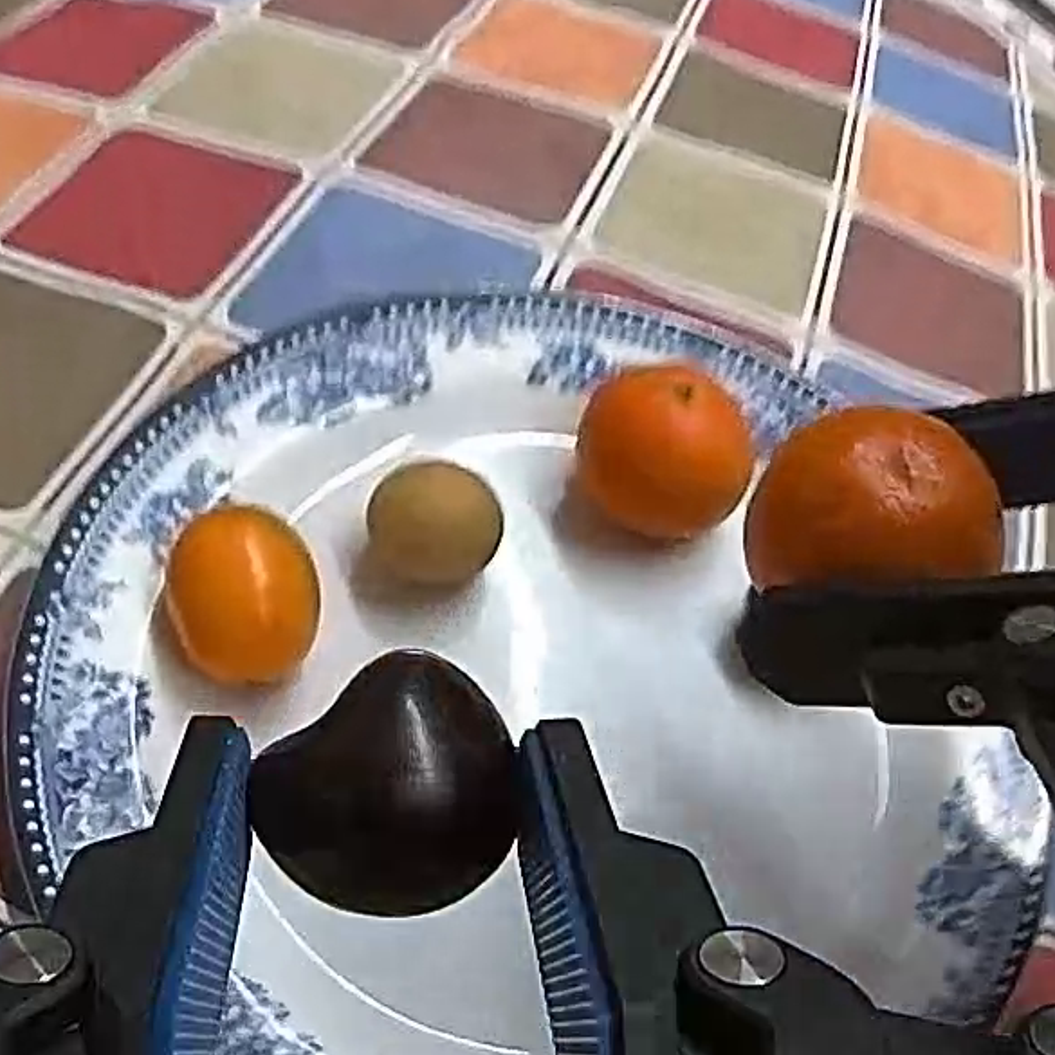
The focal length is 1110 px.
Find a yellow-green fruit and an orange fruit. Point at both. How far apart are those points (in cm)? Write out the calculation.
Yellow-green fruit: at (430, 518), depth ≈ 22.4 cm
Orange fruit: at (660, 437), depth ≈ 23.1 cm
Gap in the image plane ≈ 5.2 cm
Depth gap = 23.1 - 22.4 = 0.7 cm
Straight-line distance = √(gap in the image plane² + depth gap²) = √(5.2² + 0.7²) = 5.2 cm
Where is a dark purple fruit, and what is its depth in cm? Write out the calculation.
Pixel: (390, 803)
Opposite edges: (296, 879), (497, 715)
Size in the image = √((497 - 296)² + (879 - 715)²) = 259 px
Physical size ≈ 2.7 cm
Distance from the camera = focal length · physical size / size in the image = 1110 · 2.7 / 259 = 11.6 cm
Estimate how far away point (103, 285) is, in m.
0.292
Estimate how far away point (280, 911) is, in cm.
18.8
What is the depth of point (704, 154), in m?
0.353
